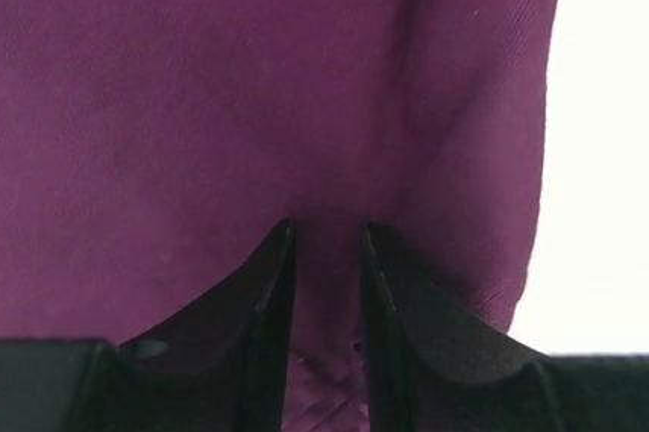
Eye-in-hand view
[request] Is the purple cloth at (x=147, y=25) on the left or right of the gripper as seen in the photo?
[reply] Left, no doubt.
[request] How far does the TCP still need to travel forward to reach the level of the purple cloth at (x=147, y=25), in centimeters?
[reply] 2.0 centimeters or so.
